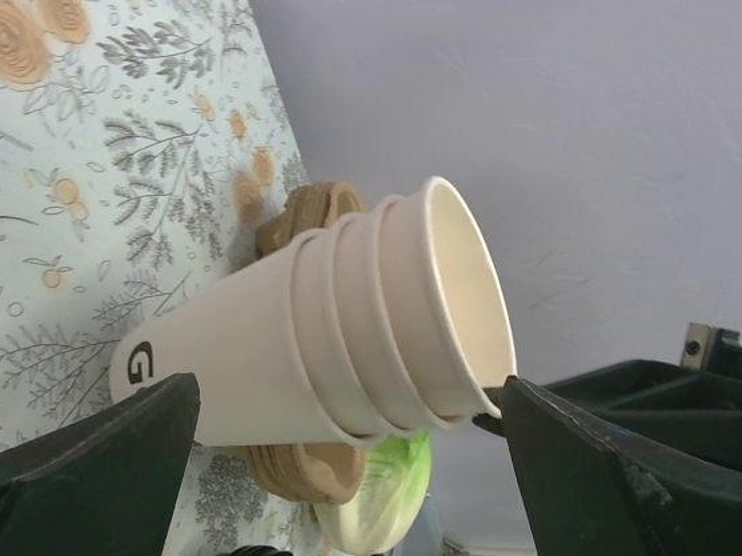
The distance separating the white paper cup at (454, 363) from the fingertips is 3.1cm.
